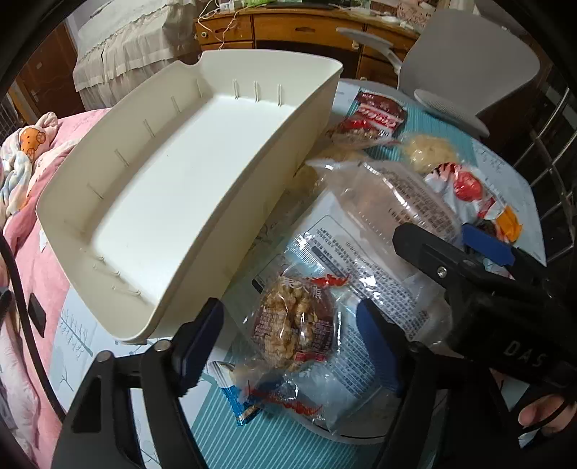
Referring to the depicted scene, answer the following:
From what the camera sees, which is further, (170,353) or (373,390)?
(373,390)

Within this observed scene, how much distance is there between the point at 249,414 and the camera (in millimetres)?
112

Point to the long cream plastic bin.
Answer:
[187,188]

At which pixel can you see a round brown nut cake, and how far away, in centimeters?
[294,325], 11.2 centimeters

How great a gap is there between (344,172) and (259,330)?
0.11 metres

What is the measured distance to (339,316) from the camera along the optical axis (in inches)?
5.11

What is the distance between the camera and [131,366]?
0.198 ft

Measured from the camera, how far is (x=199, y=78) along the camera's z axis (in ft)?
0.88

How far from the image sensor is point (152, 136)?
25.7 cm

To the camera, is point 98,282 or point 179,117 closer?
point 98,282

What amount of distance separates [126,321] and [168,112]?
30.8 cm

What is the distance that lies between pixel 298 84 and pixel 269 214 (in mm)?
188

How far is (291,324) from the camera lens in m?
0.11

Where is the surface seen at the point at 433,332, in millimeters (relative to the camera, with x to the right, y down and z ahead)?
(102, 62, 122)

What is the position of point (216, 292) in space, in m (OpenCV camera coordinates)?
(-0.051, 0.034, 0.152)

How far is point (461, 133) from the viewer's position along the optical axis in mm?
275

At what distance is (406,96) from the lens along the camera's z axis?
626mm

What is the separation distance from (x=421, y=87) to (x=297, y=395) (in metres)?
0.90

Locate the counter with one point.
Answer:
[252, 443]

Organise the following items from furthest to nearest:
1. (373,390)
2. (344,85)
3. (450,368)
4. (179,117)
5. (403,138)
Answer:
1. (344,85)
2. (179,117)
3. (403,138)
4. (373,390)
5. (450,368)
